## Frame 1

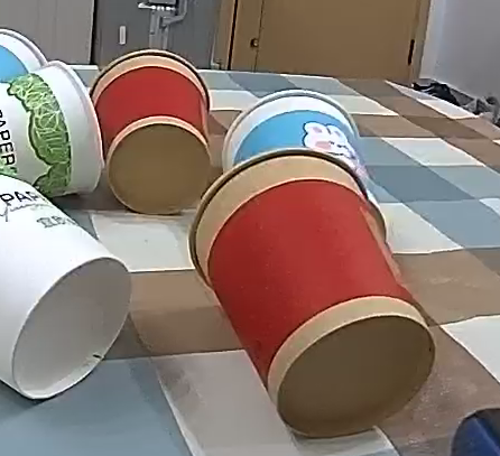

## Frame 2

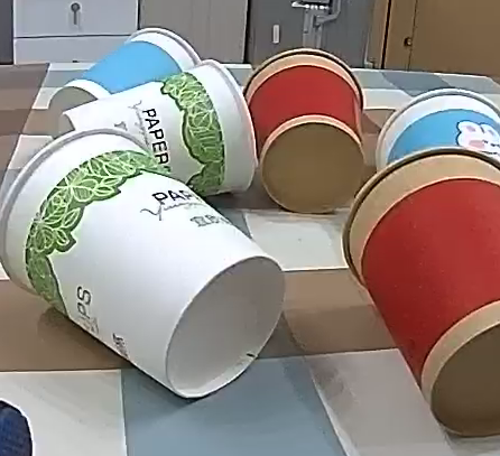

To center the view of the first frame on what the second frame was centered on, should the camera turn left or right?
left
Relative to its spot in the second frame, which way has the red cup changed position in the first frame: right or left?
left
